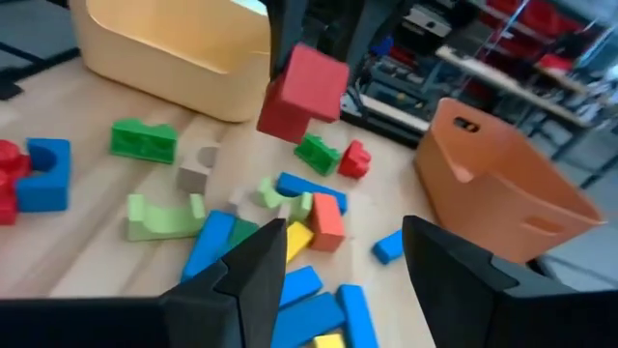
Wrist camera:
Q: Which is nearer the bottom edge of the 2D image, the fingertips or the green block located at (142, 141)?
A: the fingertips
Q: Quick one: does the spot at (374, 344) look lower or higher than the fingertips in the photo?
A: lower
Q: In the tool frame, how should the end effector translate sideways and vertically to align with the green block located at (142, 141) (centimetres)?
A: left 18.9 cm, down 2.6 cm
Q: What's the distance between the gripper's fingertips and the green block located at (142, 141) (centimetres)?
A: ~29.3 cm
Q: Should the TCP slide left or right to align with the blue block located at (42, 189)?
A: left
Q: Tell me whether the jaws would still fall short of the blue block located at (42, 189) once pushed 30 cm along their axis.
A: no
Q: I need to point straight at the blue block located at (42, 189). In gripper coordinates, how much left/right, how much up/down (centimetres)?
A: left 22.1 cm, down 4.0 cm
